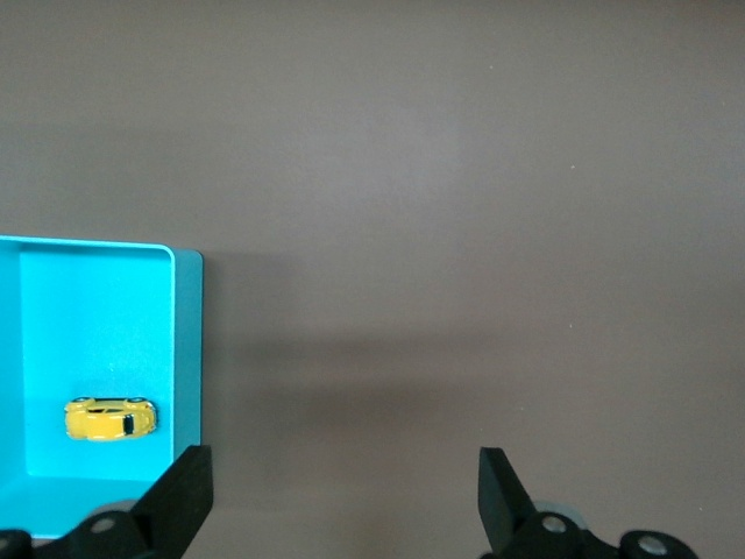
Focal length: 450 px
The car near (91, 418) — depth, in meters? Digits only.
0.522
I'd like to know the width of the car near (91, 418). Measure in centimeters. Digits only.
5.1
